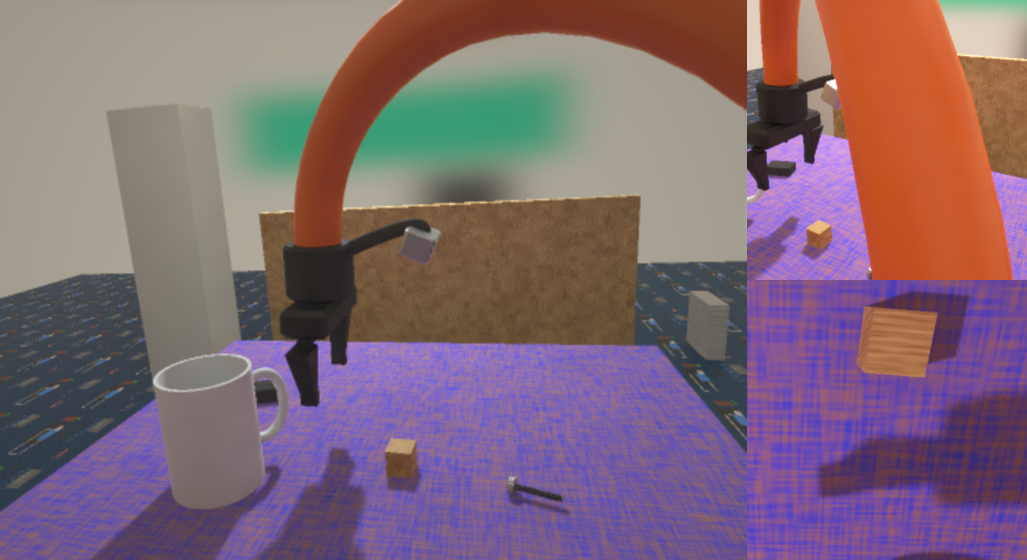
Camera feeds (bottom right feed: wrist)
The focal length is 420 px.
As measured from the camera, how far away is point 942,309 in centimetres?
19.7

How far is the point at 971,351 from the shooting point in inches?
8.06

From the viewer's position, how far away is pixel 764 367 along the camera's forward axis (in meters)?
0.19

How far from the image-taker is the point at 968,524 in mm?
230

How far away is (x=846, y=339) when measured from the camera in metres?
0.19

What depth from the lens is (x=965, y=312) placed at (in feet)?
0.66
